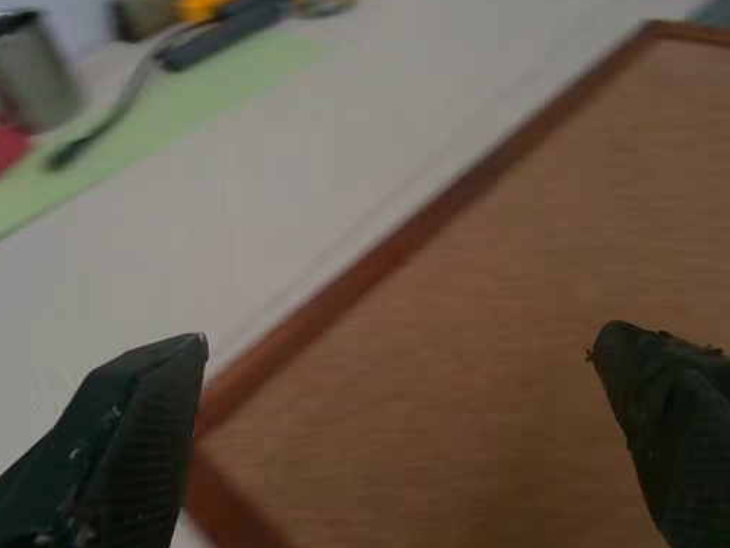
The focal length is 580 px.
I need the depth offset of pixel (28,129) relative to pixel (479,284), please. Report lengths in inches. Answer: 7.8
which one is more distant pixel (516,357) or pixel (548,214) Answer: pixel (548,214)
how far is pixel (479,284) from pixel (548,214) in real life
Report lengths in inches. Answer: 2.1
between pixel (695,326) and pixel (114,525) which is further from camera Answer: pixel (695,326)
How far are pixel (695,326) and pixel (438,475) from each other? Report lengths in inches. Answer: 4.3
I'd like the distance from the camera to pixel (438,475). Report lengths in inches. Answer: 7.2
